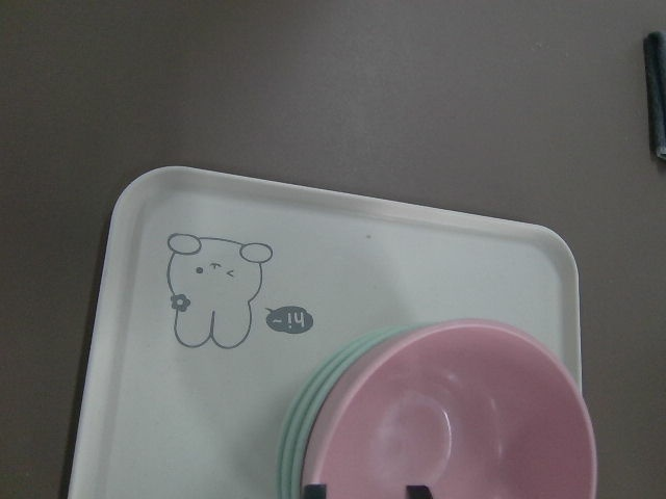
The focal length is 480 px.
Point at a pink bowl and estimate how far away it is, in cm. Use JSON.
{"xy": [461, 408], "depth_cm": 26.2}
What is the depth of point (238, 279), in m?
0.284
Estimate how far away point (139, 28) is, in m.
0.292
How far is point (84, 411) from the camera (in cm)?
24.5
